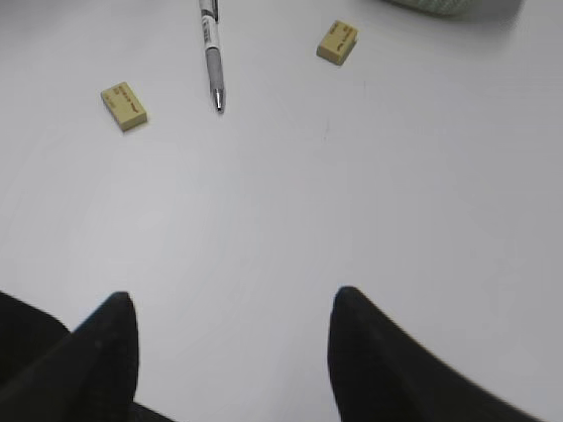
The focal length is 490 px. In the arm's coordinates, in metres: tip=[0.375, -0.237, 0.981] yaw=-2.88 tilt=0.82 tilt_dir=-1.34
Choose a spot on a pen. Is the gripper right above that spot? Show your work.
Pen: at (214, 80)
Spot straight below the gripper: (223, 389)
Error right in the picture ≈ -0.006 m
Error up in the picture ≈ 0.223 m
Picture right, in the arm's axes = (cos(yaw), sin(yaw)) = (cos(-2.88), sin(-2.88)) = (-0.966, -0.259)
Picture up, in the arm's axes = (-sin(yaw), cos(yaw)) = (0.259, -0.966)
Move = error right × picture right + error up × picture up = -0.006 × (-0.966, -0.259) + 0.223 × (0.259, -0.966) = (0.064, -0.214) m
Target = tip + move = (0.375, -0.237) + (0.064, -0.214) = (0.439, -0.451) m
Length of the move = √(0.064² + (-0.214)²) = 0.223 m
Lined up (within 0.02 m)? 0.223 ≥ 0.02, so no
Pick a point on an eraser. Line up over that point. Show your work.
Eraser: at (120, 100)
Spot straight below the gripper: (223, 389)
Error right in the picture ≈ -0.074 m
Error up in the picture ≈ 0.201 m
Picture right, in the arm's axes = (cos(yaw), sin(yaw)) = (cos(-2.88), sin(-2.88)) = (-0.966, -0.259)
Picture up, in the arm's axes = (-sin(yaw), cos(yaw)) = (0.259, -0.966)
Move = error right × picture right + error up × picture up = -0.074 × (-0.966, -0.259) + 0.201 × (0.259, -0.966) = (0.124, -0.175) m
Target = tip + move = (0.375, -0.237) + (0.124, -0.175) = (0.499, -0.412) m
Length of the move = √(0.124² + (-0.175)²) = 0.214 m
Already lined up (within 0.02 m)? 0.214 ≥ 0.02, so no
